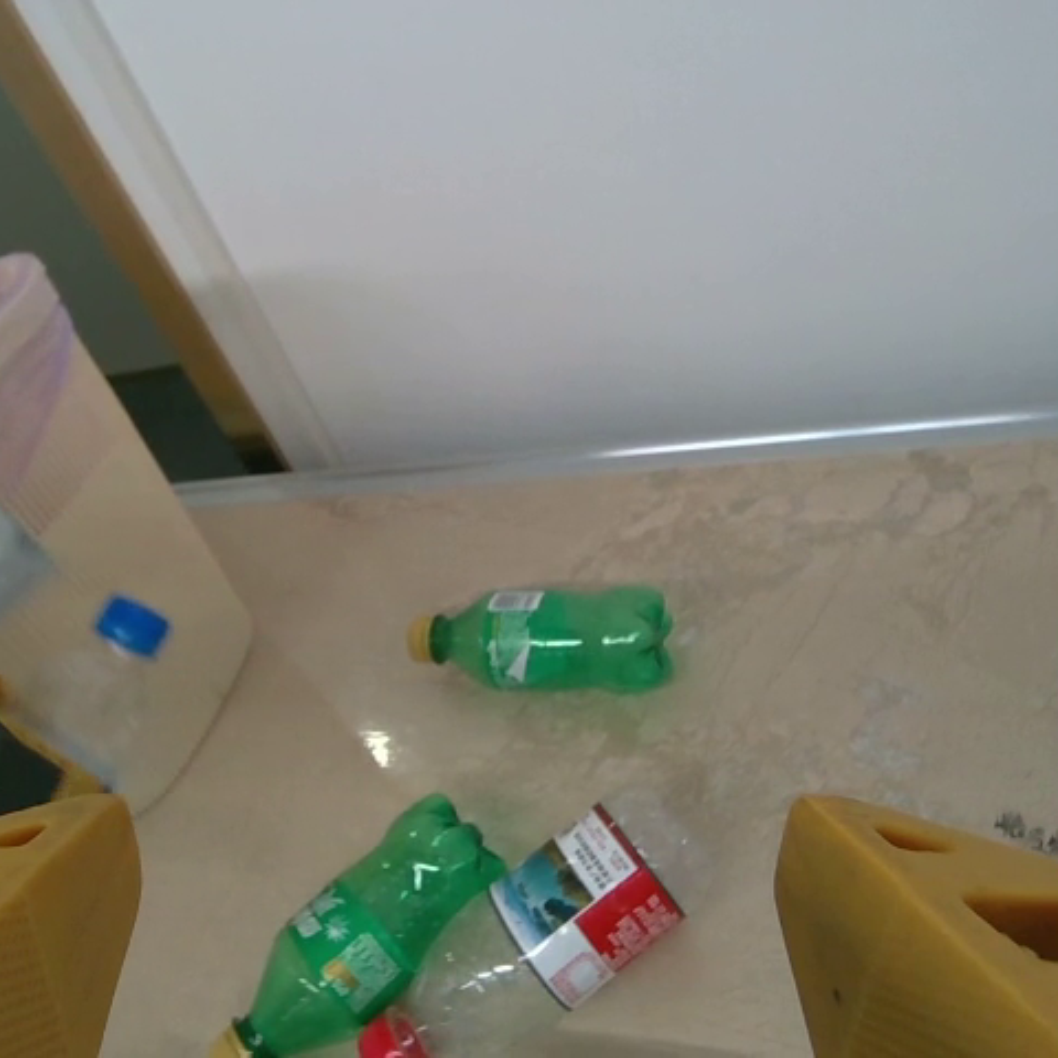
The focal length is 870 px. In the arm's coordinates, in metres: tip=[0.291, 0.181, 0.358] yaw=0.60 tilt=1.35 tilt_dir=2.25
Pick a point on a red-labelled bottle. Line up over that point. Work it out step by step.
Red-labelled bottle: pixel (585, 893)
Going straight down, the gripper lands: below the image
Error right in the image ≈ -0.043 m
Error up in the image ≈ 0.131 m
Image right, in the arm's axes = (cos(yaw), sin(yaw)) = (cos(0.60), sin(0.60)) = (0.825, 0.565)
Image up, in the arm's axes = (-sin(yaw), cos(yaw)) = (-0.565, 0.825)
Move = error right · image right + error up · image up = -0.043 · (0.825, 0.565) + 0.131 · (-0.565, 0.825) = (-0.109, 0.084) m
Target = tip + move = (0.291, 0.181) + (-0.109, 0.084) = (0.182, 0.265) m
Length of the move = √((-0.109)² + 0.084²) = 0.138 m
Already lined up (within 0.02 m)? 0.138 ≥ 0.02, so no
